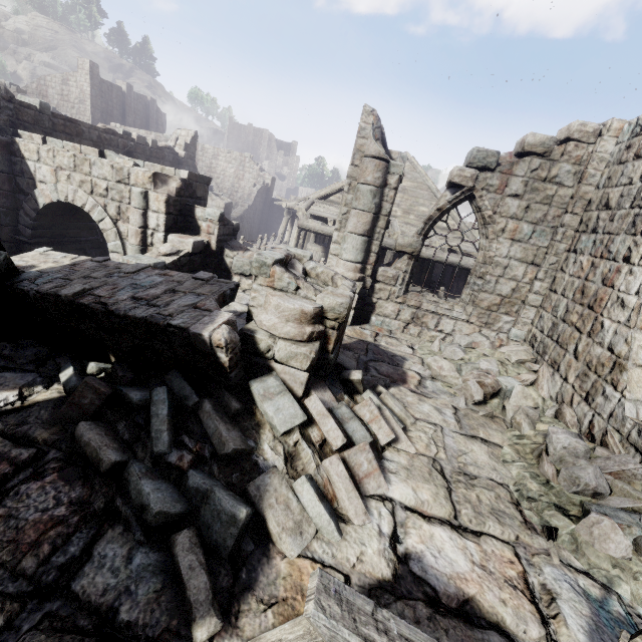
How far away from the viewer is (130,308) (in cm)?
393

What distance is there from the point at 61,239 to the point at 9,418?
9.69m

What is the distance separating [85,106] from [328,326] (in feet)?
141

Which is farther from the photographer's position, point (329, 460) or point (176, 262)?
point (176, 262)

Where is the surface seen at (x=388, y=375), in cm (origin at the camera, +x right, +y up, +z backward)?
(139, -112, -660)

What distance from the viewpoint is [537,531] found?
12.2ft

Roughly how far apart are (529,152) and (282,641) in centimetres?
962

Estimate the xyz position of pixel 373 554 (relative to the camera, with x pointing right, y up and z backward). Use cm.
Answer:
(49, -217, -299)

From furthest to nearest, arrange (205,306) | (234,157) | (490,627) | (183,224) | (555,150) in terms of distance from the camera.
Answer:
(234,157)
(183,224)
(555,150)
(205,306)
(490,627)

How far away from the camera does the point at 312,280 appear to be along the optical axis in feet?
16.8

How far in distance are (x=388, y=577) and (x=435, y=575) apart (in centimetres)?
48

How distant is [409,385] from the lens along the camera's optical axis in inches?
252

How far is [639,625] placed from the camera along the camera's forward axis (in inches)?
116

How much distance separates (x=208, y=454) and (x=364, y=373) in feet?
12.5

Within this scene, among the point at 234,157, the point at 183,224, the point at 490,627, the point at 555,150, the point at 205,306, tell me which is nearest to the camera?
the point at 490,627

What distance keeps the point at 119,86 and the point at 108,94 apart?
6.73 feet

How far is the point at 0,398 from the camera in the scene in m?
3.73

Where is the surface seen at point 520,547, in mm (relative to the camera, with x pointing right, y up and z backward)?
(2137, -2428, -3445)

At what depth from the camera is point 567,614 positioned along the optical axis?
2893 mm

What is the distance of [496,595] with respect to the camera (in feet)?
9.52

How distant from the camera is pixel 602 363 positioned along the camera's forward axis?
18.1ft

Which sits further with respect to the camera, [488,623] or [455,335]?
[455,335]

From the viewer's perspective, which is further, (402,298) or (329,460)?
(402,298)
